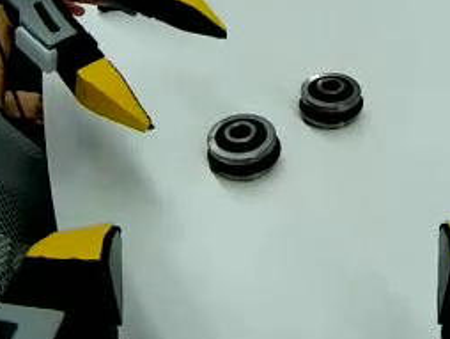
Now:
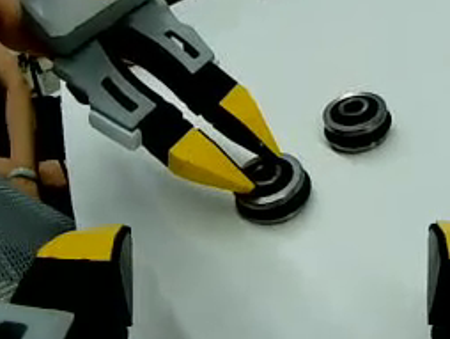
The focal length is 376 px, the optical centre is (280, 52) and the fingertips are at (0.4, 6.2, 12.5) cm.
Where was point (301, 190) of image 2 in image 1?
[271, 153]
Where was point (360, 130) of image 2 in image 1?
[333, 108]
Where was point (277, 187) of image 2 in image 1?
[249, 146]
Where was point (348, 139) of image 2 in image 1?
[320, 114]
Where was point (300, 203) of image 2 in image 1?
[268, 165]
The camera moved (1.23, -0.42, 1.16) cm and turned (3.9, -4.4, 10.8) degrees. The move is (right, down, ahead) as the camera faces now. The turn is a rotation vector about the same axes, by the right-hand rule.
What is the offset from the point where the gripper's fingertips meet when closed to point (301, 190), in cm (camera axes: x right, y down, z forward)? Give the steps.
Match in image 1: (271, 153)
Lens distortion: small
With the camera's turn undone = (271, 153) rotated by (-3.9, 4.4, -10.8) degrees = (322, 178)
Parallax in x = 322 - 301 = 21 px
Pixels from centre = 322 - 280 = 42 px
Depth = (focal length · move right - pixels from centre · move ahead) / parallax = (376 · 1.23 - 42 · 1.16) / 21 = (462.48 - 48.72) / 21 = 413.76 / 21 = 19.7 cm
Right of the camera ≈ 1.2 cm
Down from the camera ≈ 7.6 cm
From the fingertips = (right, down, depth) - fingertips = (1.2, 7.6, 19.7) - (0.4, 6.2, 12.5) = (0.8, 1.4, 7.2) cm
Between the fingers? no
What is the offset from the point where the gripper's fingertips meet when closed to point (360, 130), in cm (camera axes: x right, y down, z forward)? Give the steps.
Match in image 1: (333, 108)
Lens distortion: too large to triangulate
Estimated depth ≈ 21.9 cm
Right of the camera ≈ 4.8 cm
Down from the camera ≈ 4.7 cm
From the fingertips = (right, down, depth) - fingertips = (4.8, 4.7, 21.9) - (0.4, 6.2, 12.5) = (4.4, -1.5, 9.4) cm
Between the fingers? no
